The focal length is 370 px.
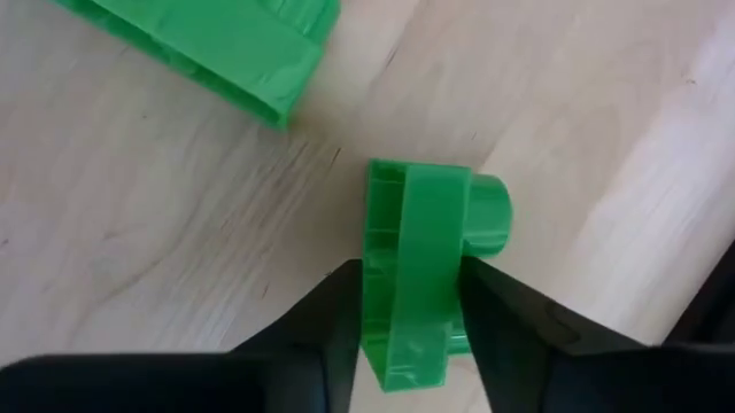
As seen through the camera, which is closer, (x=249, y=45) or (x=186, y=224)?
(x=249, y=45)

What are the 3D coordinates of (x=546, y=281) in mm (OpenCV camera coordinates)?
(66, 27, 137)

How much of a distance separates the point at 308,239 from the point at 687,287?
15.2 centimetres

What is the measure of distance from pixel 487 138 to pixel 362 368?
0.091 meters

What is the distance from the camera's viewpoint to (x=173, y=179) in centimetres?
11.0

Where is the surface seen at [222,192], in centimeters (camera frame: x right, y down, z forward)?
(-4.5, -0.5, 11.3)

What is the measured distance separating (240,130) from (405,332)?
7.5 cm

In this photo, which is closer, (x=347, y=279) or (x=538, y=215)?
(x=347, y=279)

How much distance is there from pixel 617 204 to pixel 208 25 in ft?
0.473

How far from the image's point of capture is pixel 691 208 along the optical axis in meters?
0.143

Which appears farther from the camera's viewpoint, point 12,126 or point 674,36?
point 674,36

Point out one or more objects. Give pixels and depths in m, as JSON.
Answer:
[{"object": "small green brick", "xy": [422, 266], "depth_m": 0.092}, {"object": "long green bar", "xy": [219, 43], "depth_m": 0.078}]

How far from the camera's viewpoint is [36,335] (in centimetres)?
11.1

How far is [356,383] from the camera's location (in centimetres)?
13.1

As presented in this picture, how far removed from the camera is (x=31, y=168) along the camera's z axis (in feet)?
0.339

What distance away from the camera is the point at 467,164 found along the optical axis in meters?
0.125

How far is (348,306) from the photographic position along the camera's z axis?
3.11 inches

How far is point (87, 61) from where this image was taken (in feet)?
0.332
